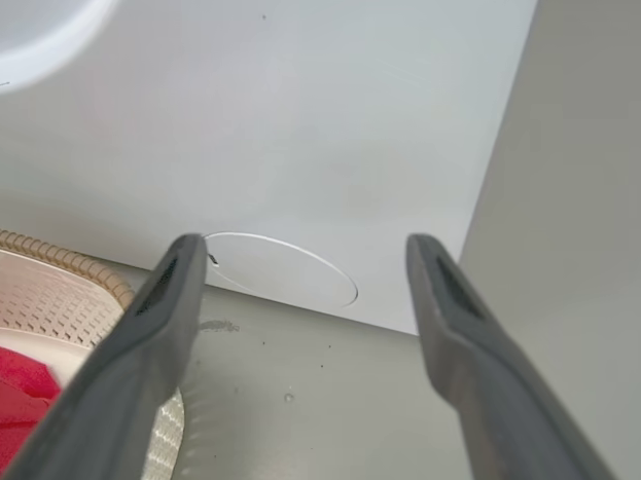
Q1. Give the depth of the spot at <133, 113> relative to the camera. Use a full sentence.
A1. The spot at <133, 113> appears at a camera distance of 9.1 inches.

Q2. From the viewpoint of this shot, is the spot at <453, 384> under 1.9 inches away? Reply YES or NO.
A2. NO

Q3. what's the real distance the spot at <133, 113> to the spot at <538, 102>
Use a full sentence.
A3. The straight-line distance between the spot at <133, 113> and the spot at <538, 102> is 17.5 inches.

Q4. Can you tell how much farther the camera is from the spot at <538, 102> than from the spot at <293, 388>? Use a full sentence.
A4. Along the optical axis, the spot at <538, 102> is offset behind the spot at <293, 388> by 5.2 inches.

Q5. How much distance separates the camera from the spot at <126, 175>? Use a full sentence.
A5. Along the camera's viewing axis, the spot at <126, 175> is 11.3 inches out.

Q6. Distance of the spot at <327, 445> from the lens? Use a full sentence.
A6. The camera's distance to the spot at <327, 445> comes out to 14.8 inches.

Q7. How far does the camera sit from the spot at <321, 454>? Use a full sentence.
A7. The distance from the camera to the spot at <321, 454> is 14.7 inches.

